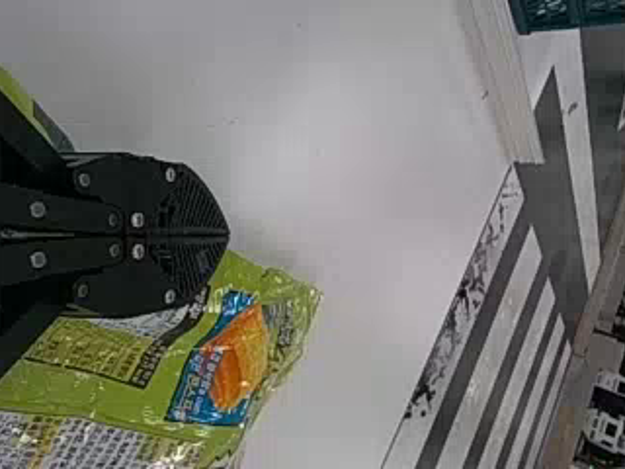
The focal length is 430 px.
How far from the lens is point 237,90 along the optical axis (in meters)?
0.251

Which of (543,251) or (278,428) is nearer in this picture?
(278,428)

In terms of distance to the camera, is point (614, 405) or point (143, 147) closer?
point (143, 147)

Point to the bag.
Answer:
(129, 372)

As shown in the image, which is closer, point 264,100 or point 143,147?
point 143,147

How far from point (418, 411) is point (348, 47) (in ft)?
7.546

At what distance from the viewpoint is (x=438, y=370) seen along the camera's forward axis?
2332mm

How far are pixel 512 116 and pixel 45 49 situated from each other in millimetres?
478

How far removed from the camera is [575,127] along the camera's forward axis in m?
3.396

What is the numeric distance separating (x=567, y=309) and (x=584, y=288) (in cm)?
85.4

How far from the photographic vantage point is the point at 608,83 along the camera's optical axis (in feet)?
12.939

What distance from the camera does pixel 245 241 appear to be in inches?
10.82

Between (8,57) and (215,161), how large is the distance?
0.328 ft

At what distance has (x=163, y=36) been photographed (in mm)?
215

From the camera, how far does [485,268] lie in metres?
2.530

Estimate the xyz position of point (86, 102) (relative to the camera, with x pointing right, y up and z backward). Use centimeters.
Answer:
(-10.0, 5.9, -19.9)

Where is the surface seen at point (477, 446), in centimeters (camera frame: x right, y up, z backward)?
(126.9, -163.3, -314.2)

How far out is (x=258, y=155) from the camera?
0.269 meters
